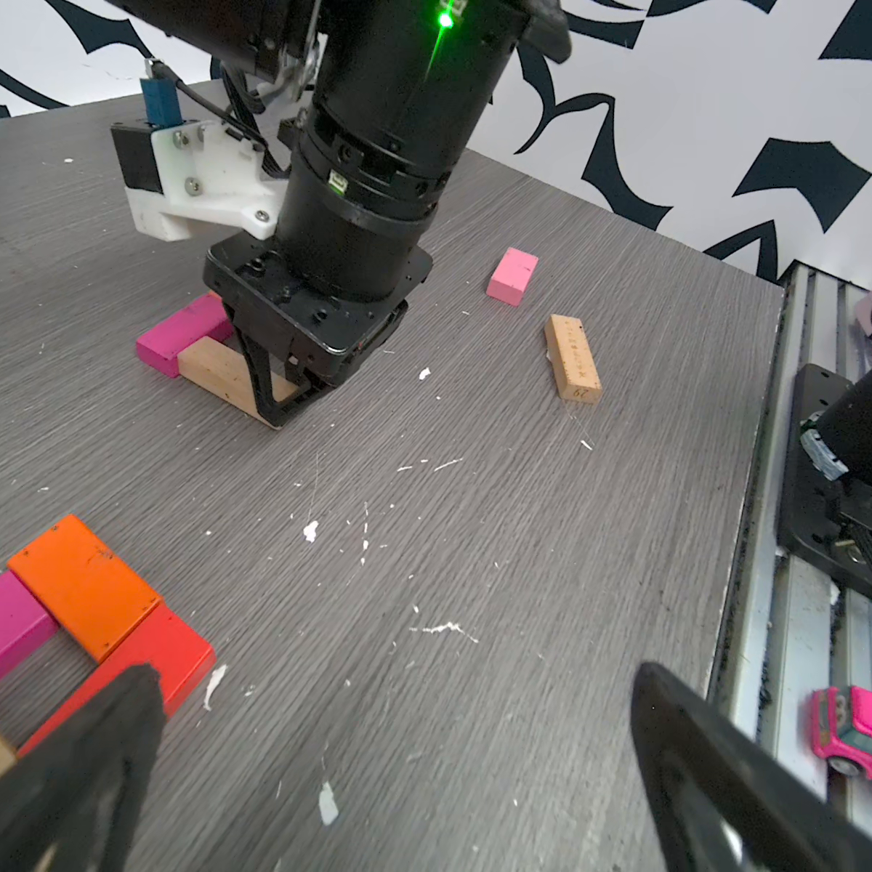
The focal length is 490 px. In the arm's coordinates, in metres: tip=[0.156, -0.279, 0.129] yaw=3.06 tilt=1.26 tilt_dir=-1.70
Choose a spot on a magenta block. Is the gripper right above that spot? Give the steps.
Magenta block: at (0, 625)
Going straight down, the gripper lands at: (335, 809)
Offset right in the picture ≈ -0.133 m
Offset up in the picture ≈ 0.047 m
Picture right, in the arm's axes = (cos(yaw), sin(yaw)) = (cos(3.06), sin(3.06)) = (-0.997, 0.082)
Picture up, in the arm's axes = (-sin(yaw), cos(yaw)) = (-0.082, -0.997)
Move = offset right × picture right + offset up × picture up = -0.133 × (-0.997, 0.082) + 0.047 × (-0.082, -0.997) = (0.129, -0.058) m
Target = tip + move = (0.156, -0.279) + (0.129, -0.058) = (0.285, -0.337) m
Distance to move = √(0.129² + (-0.058)²) = 0.141 m
Lined up (within 0.02 m)? 0.141 ≥ 0.02, so no
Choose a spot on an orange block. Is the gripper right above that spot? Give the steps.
Orange block: at (73, 573)
Going straight down, the gripper lands at: (335, 809)
Offset right in the picture ≈ -0.116 m
Offset up in the picture ≈ 0.068 m
Picture right, in the arm's axes = (cos(yaw), sin(yaw)) = (cos(3.06), sin(3.06)) = (-0.997, 0.082)
Picture up, in the arm's axes = (-sin(yaw), cos(yaw)) = (-0.082, -0.997)
Move = offset right × picture right + offset up × picture up = -0.116 × (-0.997, 0.082) + 0.068 × (-0.082, -0.997) = (0.110, -0.077) m
Target = tip + move = (0.156, -0.279) + (0.110, -0.077) = (0.266, -0.356) m
Distance to move = √(0.110² + (-0.077)²) = 0.134 m
Lined up (within 0.02 m)? 0.134 ≥ 0.02, so no
